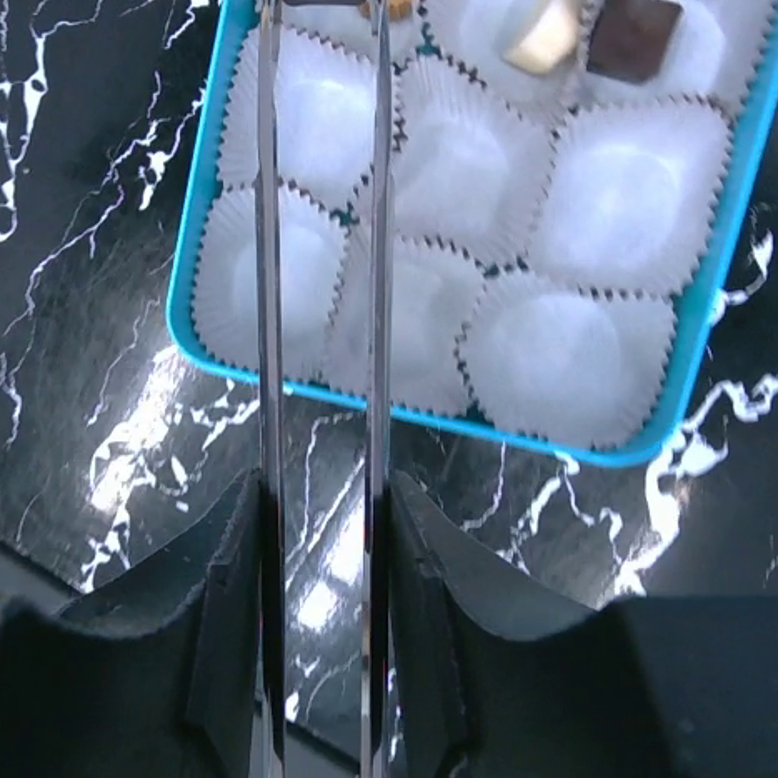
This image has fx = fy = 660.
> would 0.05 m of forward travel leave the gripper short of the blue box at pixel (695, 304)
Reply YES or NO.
YES
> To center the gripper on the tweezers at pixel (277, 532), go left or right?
Left
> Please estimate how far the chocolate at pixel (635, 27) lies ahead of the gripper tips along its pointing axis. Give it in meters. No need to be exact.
0.17 m
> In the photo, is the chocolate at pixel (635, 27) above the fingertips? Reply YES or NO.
YES
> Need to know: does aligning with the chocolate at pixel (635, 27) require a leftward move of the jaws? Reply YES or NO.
NO
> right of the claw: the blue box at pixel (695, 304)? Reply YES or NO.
YES
